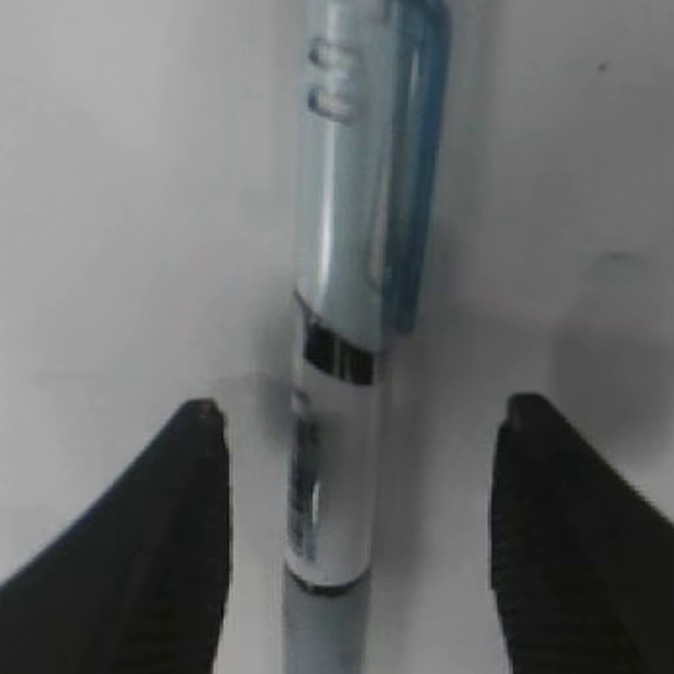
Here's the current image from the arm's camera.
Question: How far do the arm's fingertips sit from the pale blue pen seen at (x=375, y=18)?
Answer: Close to 5.3 cm.

